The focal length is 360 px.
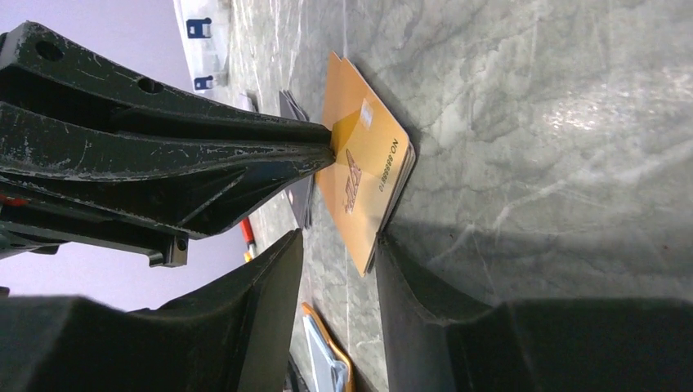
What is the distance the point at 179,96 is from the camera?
0.150 metres

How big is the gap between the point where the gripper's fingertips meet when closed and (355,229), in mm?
24

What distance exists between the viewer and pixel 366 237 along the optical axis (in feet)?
0.528

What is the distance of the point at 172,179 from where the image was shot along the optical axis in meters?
0.160

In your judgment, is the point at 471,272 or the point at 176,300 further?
the point at 471,272

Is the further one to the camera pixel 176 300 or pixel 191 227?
pixel 191 227

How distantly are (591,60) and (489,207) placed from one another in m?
0.041

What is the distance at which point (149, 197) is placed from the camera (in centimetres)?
15.4

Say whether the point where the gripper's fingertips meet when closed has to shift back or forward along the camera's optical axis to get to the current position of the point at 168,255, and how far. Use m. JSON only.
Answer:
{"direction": "forward", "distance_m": 0.029}

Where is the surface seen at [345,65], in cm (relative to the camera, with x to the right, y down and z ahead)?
(-0.3, -5.4, 14.8)

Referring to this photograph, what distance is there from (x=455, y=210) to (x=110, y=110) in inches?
5.41

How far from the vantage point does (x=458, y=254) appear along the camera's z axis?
10.8cm

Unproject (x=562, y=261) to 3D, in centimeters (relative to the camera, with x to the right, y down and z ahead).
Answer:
(4.5, 1.4, 7.5)

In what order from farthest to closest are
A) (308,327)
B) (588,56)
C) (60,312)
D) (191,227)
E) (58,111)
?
(308,327) → (191,227) → (58,111) → (588,56) → (60,312)

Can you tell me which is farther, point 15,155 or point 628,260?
point 15,155

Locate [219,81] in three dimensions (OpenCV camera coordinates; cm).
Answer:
(-18.4, -15.6, 48.6)

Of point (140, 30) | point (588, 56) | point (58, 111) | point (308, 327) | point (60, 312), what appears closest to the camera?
point (60, 312)

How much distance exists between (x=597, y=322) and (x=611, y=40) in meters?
0.050

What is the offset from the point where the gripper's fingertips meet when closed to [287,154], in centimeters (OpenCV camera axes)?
(-2.4, -3.6, 1.0)

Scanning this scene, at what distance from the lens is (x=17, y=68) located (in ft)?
0.390

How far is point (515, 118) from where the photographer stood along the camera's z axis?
0.078 m

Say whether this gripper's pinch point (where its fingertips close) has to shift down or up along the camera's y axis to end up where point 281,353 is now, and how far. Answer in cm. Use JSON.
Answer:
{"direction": "down", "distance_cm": 2.9}

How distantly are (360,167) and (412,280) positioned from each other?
6.9 centimetres

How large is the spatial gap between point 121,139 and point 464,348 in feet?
0.459

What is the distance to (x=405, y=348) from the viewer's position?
0.230 ft

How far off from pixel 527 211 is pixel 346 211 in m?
0.106

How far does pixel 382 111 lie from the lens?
0.126 meters
